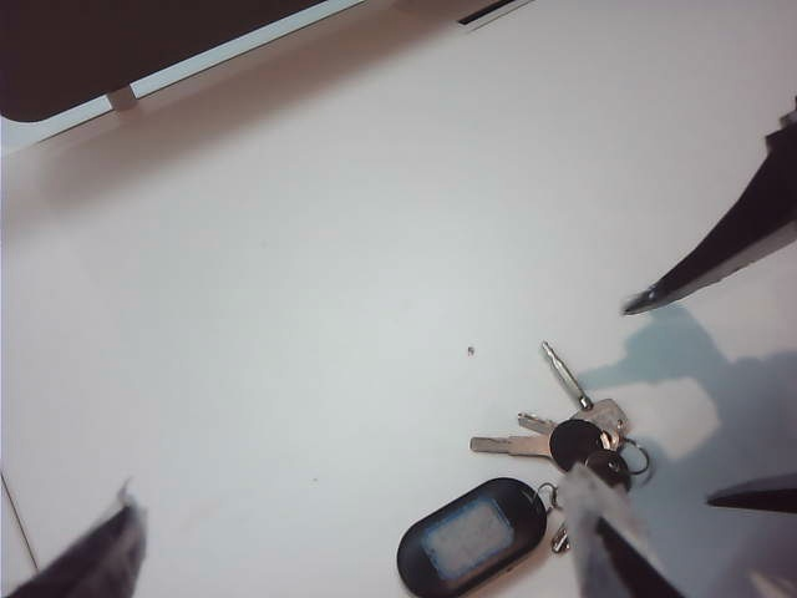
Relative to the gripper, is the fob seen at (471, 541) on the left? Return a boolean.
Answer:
False
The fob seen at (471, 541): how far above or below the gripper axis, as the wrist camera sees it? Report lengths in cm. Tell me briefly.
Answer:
Around 12.9 centimetres down, I think.
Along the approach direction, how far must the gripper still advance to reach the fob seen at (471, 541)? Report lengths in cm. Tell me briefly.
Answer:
Looks like 9.8 centimetres.
